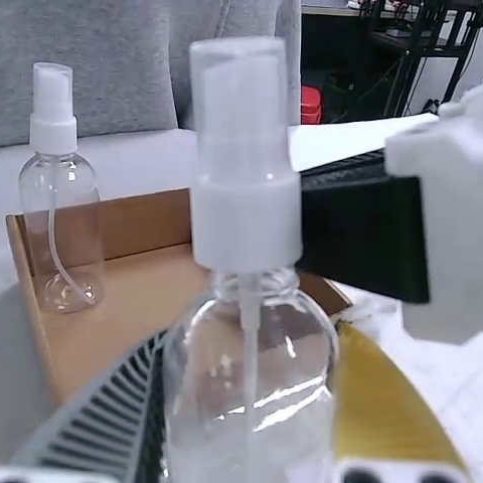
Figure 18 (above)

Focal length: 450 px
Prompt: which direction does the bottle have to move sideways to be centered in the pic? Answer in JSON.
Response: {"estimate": "right"}

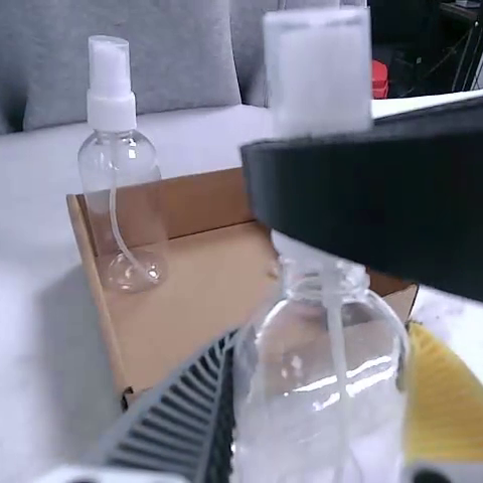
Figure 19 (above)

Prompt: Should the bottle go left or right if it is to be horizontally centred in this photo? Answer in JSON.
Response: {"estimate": "right"}

